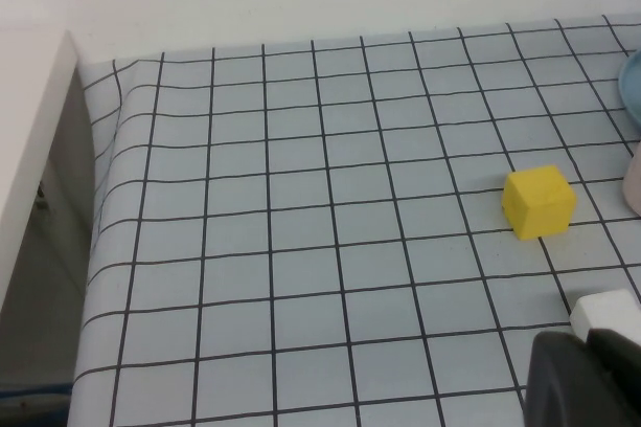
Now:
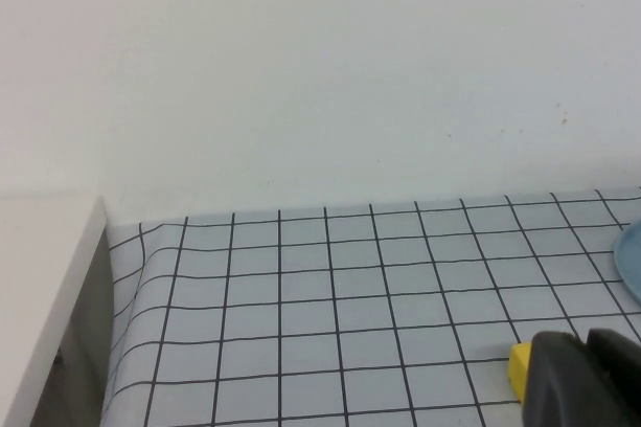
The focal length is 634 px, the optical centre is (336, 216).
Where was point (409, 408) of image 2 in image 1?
[400, 239]
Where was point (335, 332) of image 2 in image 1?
[324, 168]
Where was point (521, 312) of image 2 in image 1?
[518, 143]
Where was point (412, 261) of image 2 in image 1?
[405, 94]
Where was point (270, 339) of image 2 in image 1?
[258, 176]
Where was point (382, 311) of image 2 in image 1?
[373, 146]
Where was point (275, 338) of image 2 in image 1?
[263, 175]
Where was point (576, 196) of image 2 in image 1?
[582, 22]
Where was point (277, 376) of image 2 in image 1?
[266, 211]
